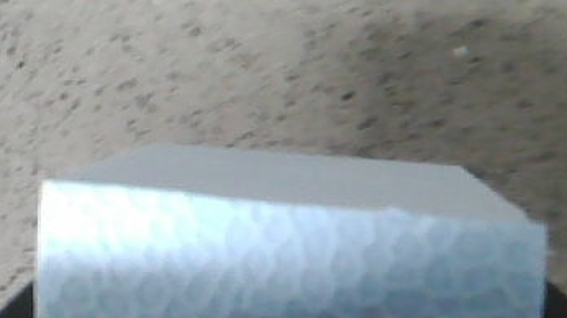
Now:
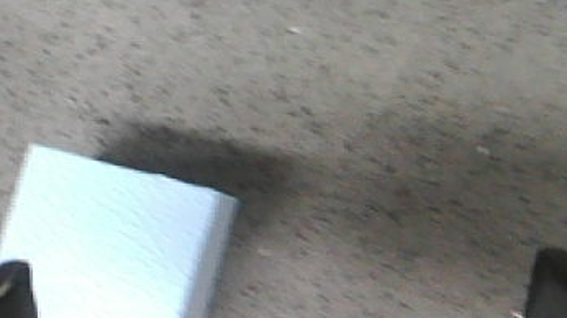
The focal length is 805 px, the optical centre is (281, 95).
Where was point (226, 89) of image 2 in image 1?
[127, 33]
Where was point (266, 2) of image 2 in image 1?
out of view
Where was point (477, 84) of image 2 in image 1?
out of view
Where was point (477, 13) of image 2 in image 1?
out of view
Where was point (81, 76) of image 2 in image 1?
out of view
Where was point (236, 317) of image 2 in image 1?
hidden
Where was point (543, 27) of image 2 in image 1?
out of view
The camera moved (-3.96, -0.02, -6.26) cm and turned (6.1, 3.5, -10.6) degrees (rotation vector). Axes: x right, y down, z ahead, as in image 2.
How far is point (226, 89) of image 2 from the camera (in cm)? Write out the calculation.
Same point in image 1: (127, 33)
Lens distortion: small
Without the rotation = (127, 33) rotated by (-6.1, -3.5, 10.6) degrees = (83, 86)
Parallax in x = 83 - 226 = -143 px
Pixels from centre = 83 - 281 = -198 px
Depth = (focal length * move right - pixels from centre * move ahead) / parallax = (805 * (-3.96) - (-198) * (-6.26)) / (-143) = (-3187.8 - 1239.48) / (-143) = -4427.28 / (-143) = 31.0 cm
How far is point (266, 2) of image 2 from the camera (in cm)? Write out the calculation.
Same point in image 1: out of view, so can't triangulate
Estimated depth: about 31.2 cm
